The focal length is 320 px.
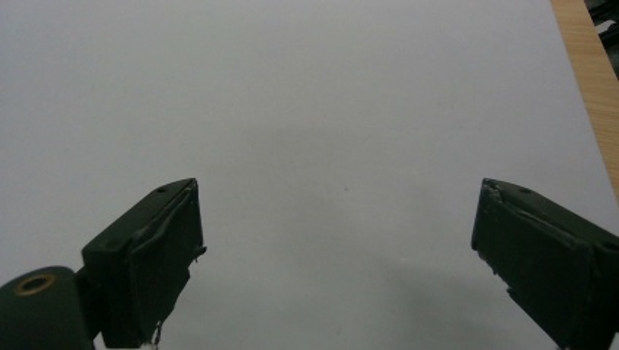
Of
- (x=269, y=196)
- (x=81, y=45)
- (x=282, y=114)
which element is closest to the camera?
(x=269, y=196)

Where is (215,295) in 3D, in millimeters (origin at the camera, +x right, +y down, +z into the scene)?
(-38, 49, 128)

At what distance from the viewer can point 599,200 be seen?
14.0cm

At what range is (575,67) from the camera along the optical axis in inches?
8.23

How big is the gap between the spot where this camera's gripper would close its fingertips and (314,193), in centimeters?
3.9

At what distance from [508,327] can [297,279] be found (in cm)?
8.1

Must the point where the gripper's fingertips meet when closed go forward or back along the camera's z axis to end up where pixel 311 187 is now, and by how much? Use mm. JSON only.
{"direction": "forward", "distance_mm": 40}

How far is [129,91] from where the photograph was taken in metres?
0.200

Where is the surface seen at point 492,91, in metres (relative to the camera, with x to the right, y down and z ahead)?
(0.105, -0.048, 0.180)

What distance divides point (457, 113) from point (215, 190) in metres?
0.134

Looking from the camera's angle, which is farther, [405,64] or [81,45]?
[81,45]

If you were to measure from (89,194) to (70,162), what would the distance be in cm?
2.8

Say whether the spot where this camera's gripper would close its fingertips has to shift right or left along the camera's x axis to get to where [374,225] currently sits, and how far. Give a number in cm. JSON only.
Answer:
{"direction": "right", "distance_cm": 2.0}

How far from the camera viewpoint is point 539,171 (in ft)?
0.491

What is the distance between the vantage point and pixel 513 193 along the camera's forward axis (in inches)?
3.22

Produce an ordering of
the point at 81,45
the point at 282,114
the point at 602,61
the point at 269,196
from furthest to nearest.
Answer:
the point at 81,45 > the point at 602,61 > the point at 282,114 > the point at 269,196

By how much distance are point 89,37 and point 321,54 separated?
0.180m

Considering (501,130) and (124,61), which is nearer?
(501,130)

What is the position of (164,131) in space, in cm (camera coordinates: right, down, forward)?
(-8.2, -2.4, 17.8)

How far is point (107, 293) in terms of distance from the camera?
6.1 cm

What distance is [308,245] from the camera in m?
0.137

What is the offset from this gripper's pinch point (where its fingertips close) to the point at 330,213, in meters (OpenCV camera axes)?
(0.001, 0.011, 0.032)

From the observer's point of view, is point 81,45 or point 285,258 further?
point 81,45

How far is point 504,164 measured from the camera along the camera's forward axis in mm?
153

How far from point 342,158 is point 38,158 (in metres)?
0.166

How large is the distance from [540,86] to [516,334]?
138 mm

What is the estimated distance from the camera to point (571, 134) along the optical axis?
0.525ft
